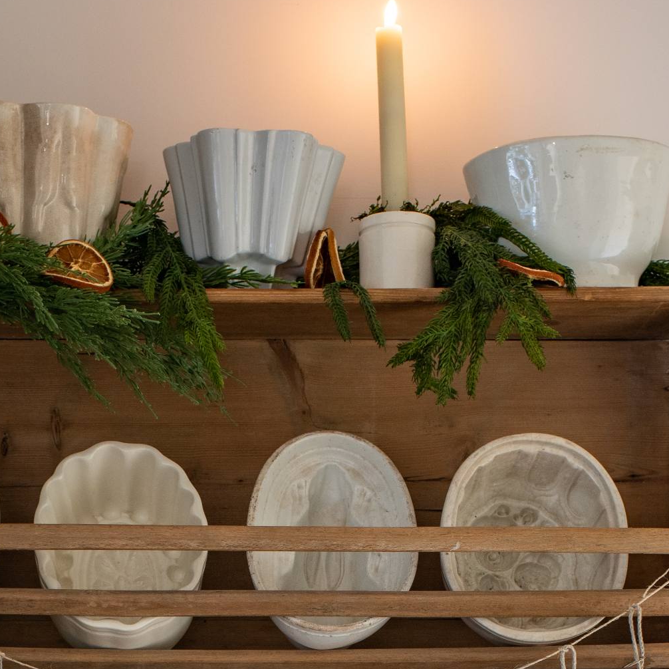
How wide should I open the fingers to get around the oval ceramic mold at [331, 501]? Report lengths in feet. 0.5 feet
